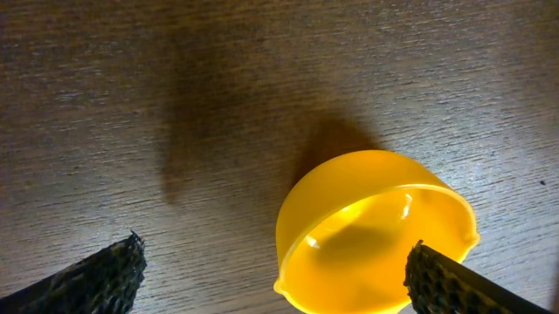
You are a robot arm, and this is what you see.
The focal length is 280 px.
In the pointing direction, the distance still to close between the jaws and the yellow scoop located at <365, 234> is 0.025 m.
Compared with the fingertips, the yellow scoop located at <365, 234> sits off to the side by 0.038 m right.
